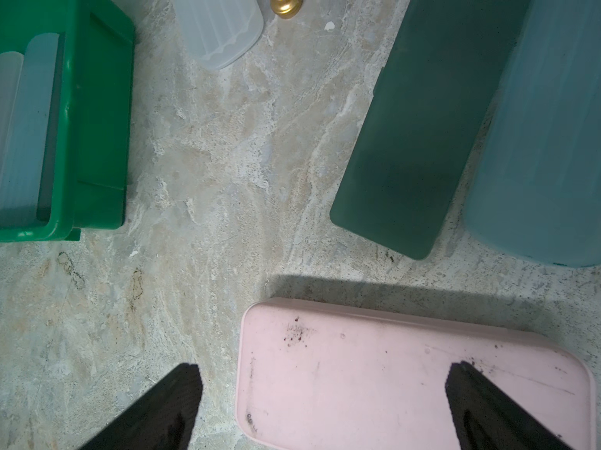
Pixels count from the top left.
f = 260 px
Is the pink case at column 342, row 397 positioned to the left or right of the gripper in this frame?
Right!

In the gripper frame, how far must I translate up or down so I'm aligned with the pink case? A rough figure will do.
Nudge it 70 millimeters down.

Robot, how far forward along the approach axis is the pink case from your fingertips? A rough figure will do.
Close to 38 millimeters.

